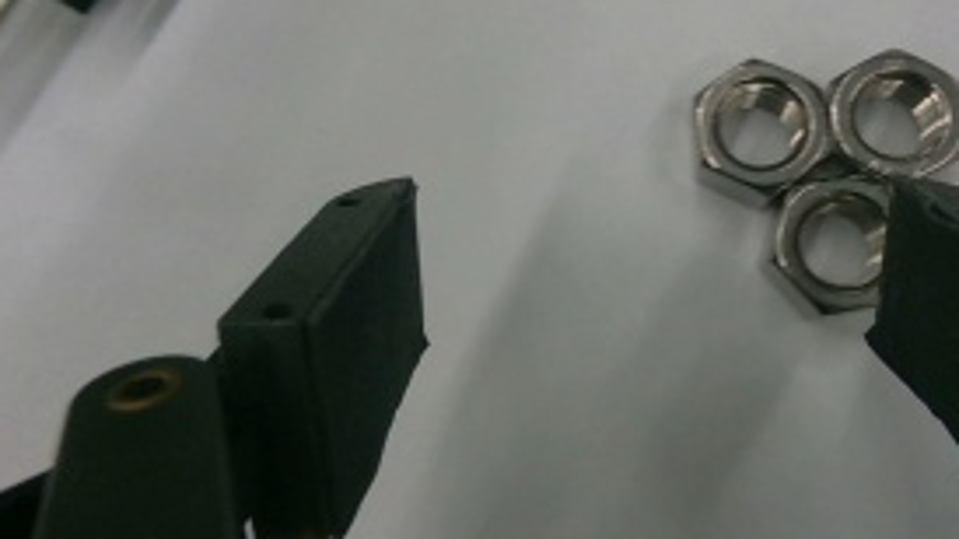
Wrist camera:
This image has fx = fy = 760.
How much is the width of the shiny hex nut at (757, 85)? I need it in centimeters. Answer in JSON.
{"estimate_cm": 2.2}
